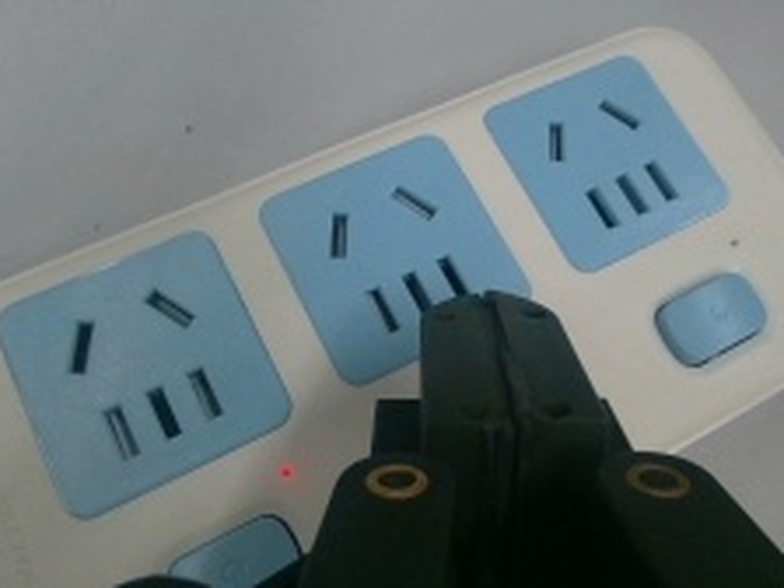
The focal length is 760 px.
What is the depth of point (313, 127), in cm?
16.2
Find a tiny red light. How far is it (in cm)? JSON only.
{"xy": [288, 470], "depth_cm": 11.0}
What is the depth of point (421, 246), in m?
0.123
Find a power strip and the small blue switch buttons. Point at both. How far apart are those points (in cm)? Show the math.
Power strip: at (316, 344), depth ~ 11.6 cm
Small blue switch buttons: at (712, 320), depth ~ 12.4 cm
Offset in the image plane ~ 6.4 cm
Depth offset = 12.4 - 11.6 = 0.8 cm
Straight-line distance = sqrt(offset in the image plane**2 + depth offset**2) = sqrt(6.4**2 + 0.8**2) = 6.4 cm
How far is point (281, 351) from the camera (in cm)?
11.5
